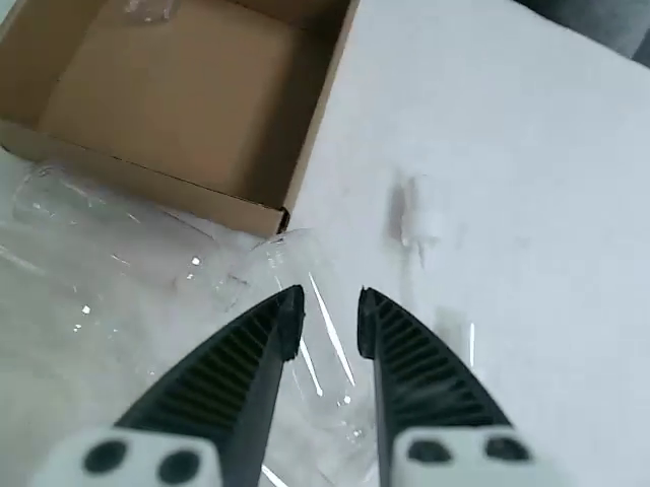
Q: Along the viewing direction, how far away is the spot at 509,56 in millimeters?
A: That's 365 millimetres.
Q: Along the viewing direction, how far away is the spot at 105,156 in millimeters?
A: That's 221 millimetres.
Q: Along the viewing direction, how far away is the spot at 48,403 in millimeters?
A: That's 222 millimetres.
Q: Along the viewing direction, how far away is the spot at 52,35 in millimeters?
A: That's 260 millimetres.
Q: Along the viewing direction, how far away is the spot at 258,275 in millimeters?
A: That's 263 millimetres.
